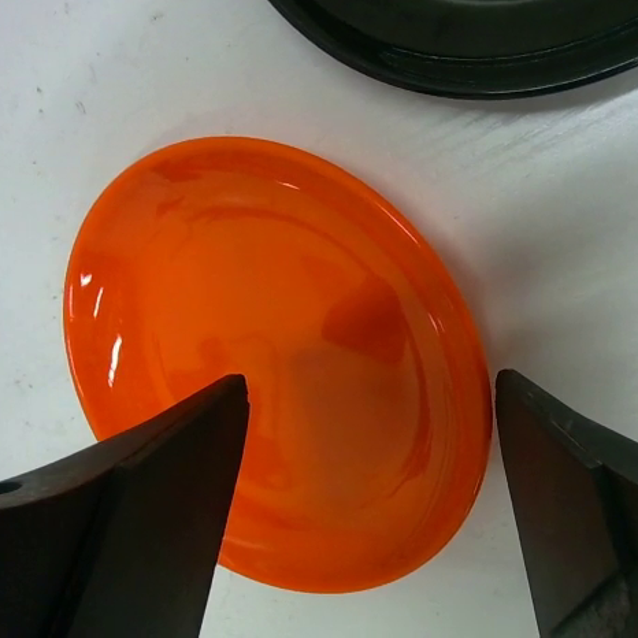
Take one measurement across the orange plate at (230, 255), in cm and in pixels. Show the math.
Real span: about 15.1 cm
Edges: (109, 185), (453, 533)
Span in pixels = sqrt((453 - 109)^2 + (533 - 185)^2) = 489 px
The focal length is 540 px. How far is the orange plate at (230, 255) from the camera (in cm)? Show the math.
Distance = focal length * real span / span in pixels = 540 * 15.1 / 489 = 16.7 cm
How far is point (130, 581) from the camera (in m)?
0.082
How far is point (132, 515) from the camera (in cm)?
8.2
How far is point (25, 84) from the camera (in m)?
0.184
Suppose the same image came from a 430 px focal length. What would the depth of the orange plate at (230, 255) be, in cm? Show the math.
Distance = focal length * real span / span in pixels = 430 * 15.1 / 489 = 13.3 cm
